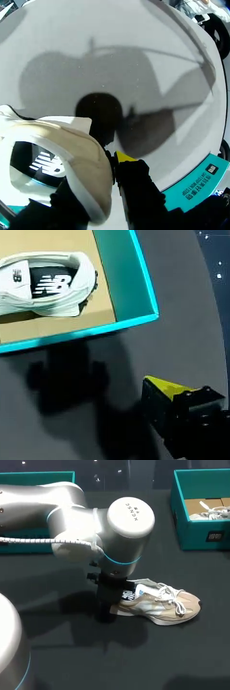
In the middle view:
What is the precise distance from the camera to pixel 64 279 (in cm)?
30.0

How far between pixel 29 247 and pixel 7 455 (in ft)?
1.329

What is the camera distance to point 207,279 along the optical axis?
0.468 m

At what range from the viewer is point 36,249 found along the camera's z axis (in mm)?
327

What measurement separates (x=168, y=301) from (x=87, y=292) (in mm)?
213

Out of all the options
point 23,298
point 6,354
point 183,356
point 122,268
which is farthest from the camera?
point 183,356

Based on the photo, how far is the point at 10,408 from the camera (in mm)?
326

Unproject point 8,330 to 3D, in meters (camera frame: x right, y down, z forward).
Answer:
(-0.179, -0.021, 0.318)

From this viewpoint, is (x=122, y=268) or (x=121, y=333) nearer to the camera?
(x=122, y=268)

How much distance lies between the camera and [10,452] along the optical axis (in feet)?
1.069

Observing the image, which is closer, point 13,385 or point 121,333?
point 13,385

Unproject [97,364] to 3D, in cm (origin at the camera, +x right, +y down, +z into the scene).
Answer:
(-3.1, 3.5, 37.5)

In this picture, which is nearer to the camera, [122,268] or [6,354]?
[122,268]

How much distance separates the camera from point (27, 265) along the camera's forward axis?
0.233m

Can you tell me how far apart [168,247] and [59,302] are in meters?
0.312

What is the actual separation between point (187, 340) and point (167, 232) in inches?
9.88

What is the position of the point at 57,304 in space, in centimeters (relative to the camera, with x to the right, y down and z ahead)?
(-7.6, -5.2, 26.2)

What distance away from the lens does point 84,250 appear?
1.171ft

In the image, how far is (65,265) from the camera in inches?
11.44

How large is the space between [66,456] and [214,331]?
1.402 feet

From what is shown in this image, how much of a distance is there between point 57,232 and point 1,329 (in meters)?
0.210

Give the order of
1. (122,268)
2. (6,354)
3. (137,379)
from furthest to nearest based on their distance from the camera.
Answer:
(137,379), (6,354), (122,268)

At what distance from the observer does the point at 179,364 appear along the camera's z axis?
43.5cm
